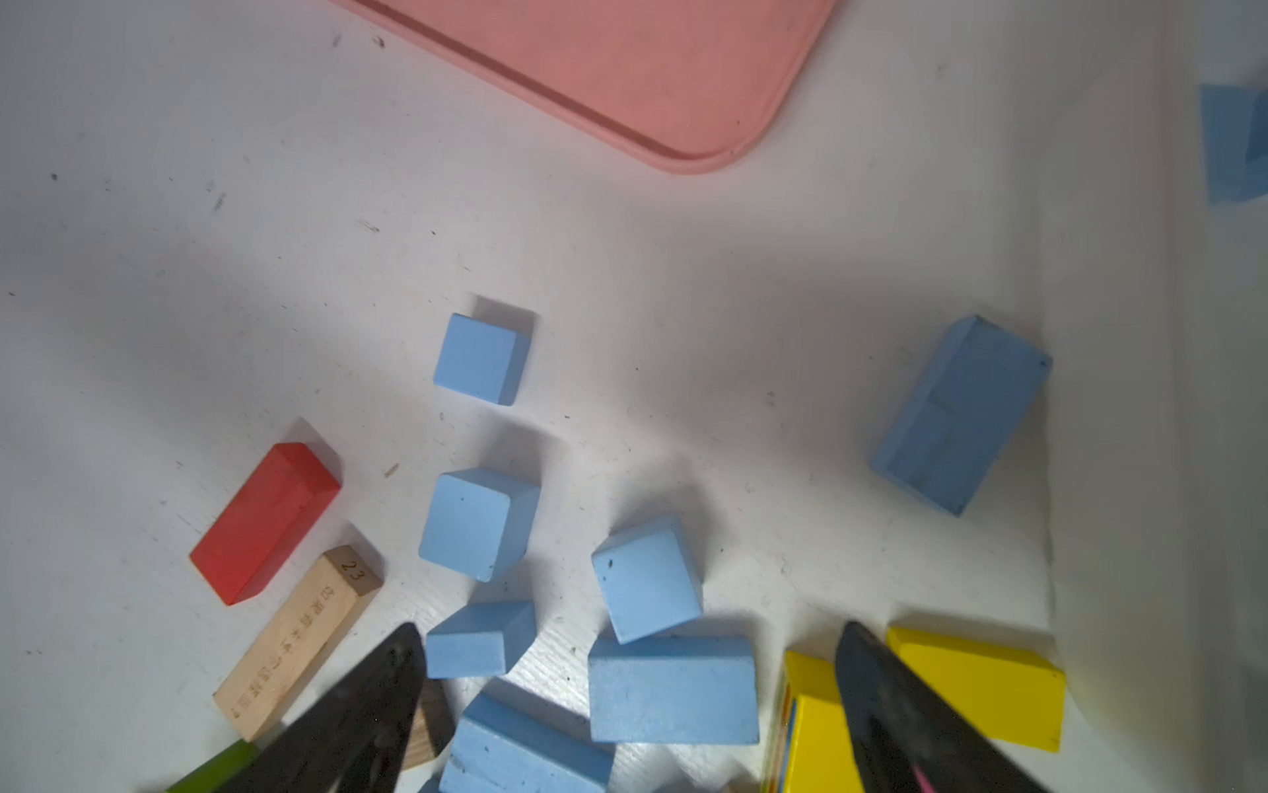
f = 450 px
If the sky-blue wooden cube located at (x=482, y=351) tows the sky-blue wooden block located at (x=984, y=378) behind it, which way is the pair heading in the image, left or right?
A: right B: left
B

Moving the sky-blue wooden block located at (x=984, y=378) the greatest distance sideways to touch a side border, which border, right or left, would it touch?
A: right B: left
B

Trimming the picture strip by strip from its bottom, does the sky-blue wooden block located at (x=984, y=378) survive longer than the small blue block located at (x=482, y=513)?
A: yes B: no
A

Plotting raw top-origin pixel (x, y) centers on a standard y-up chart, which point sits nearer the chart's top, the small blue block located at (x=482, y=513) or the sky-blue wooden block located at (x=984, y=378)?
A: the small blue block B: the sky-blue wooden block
A

